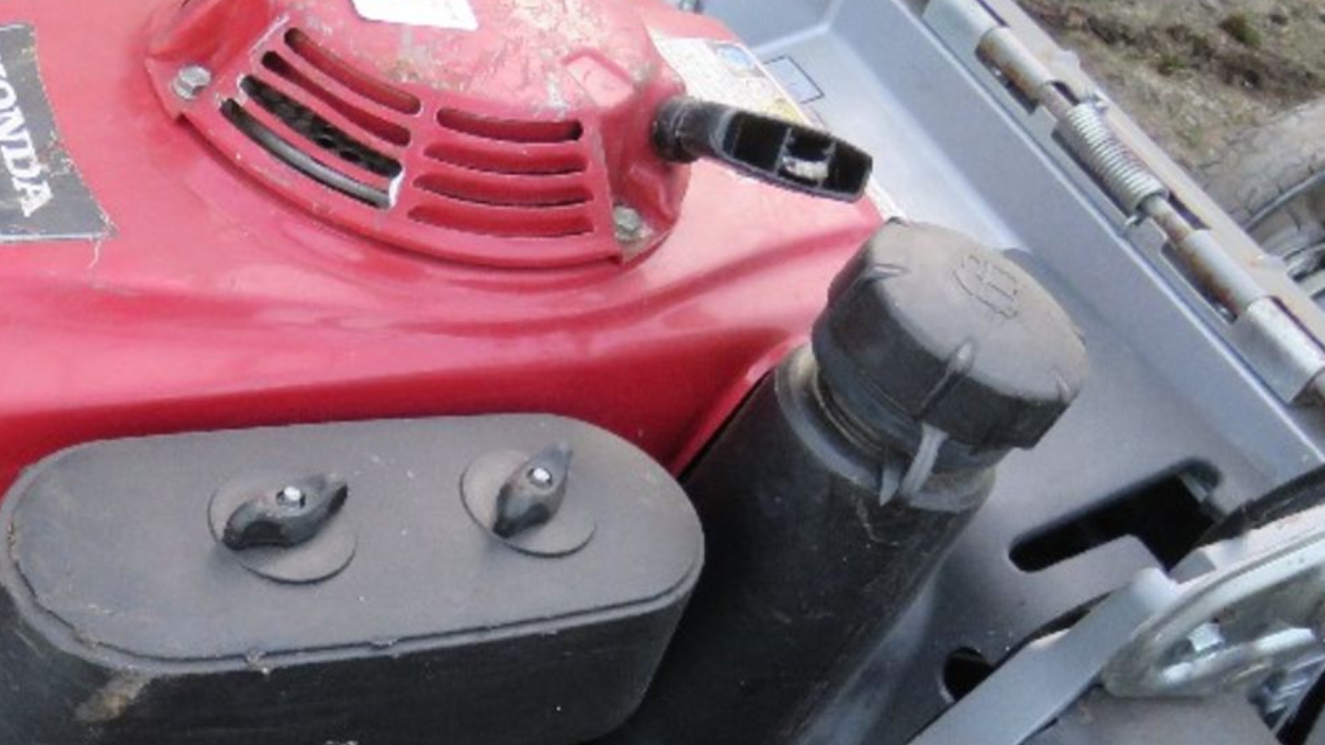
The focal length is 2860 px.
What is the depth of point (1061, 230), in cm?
96.6
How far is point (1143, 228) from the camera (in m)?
0.951
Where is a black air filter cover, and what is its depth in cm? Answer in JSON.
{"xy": [304, 614], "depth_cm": 70.9}
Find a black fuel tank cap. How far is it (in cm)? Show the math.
Pixel: (946, 341)
Opposite edges: (829, 297), (1080, 388)
Apparent size = √((1080 − 829)² + (388 − 297)²) = 267 px
Real size ≈ 7.1 cm
Depth = focal length × real size ÷ apparent size = 2860 × 7.1 ÷ 267 = 76.1 cm
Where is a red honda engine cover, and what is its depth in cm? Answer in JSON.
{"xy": [256, 207], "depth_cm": 78.4}
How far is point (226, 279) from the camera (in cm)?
76.6
